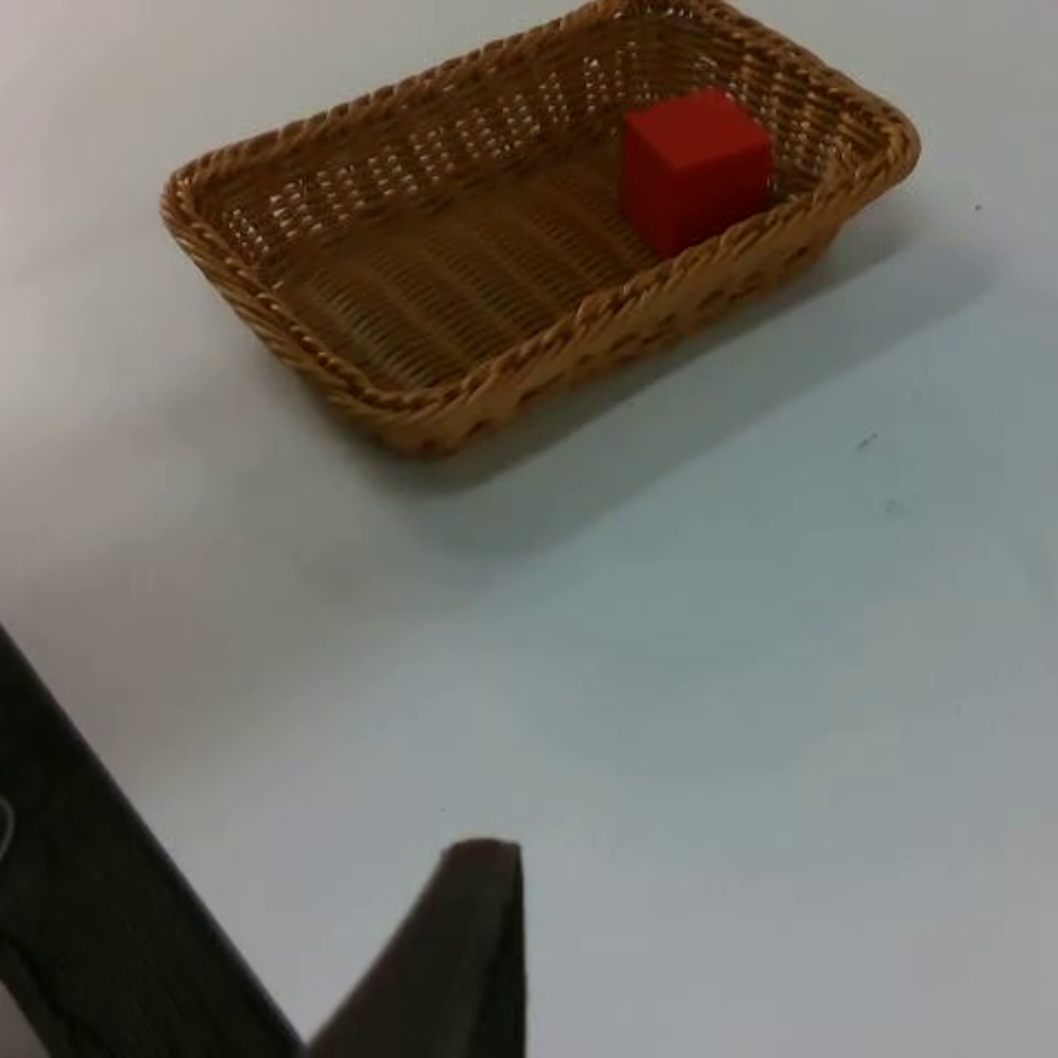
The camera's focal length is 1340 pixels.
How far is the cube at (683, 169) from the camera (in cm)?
61.9
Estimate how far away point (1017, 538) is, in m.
0.516
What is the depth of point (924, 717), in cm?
46.2
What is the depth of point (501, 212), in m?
0.639
